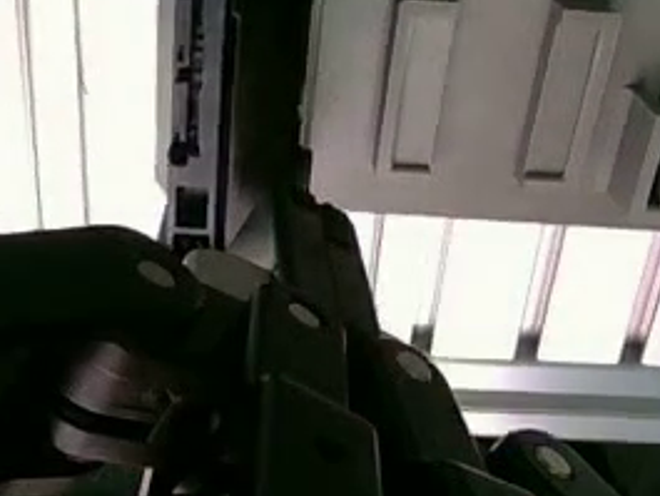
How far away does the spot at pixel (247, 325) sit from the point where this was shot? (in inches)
4.6 inches
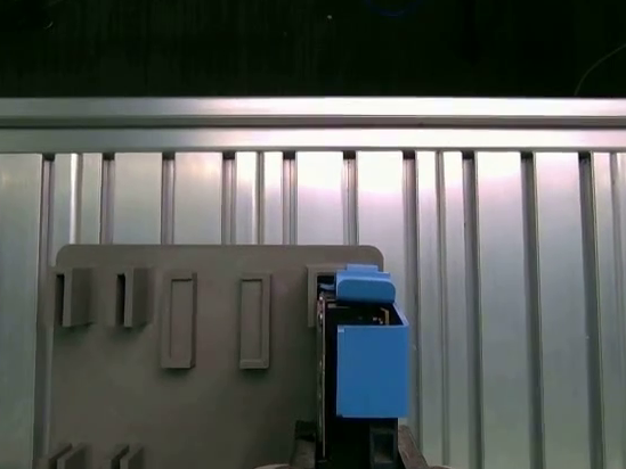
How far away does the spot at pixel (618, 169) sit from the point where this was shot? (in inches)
11.7 inches
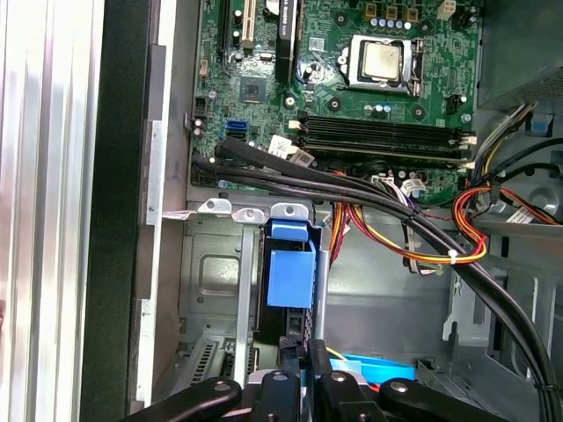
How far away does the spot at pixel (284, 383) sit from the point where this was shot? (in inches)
4.1 inches
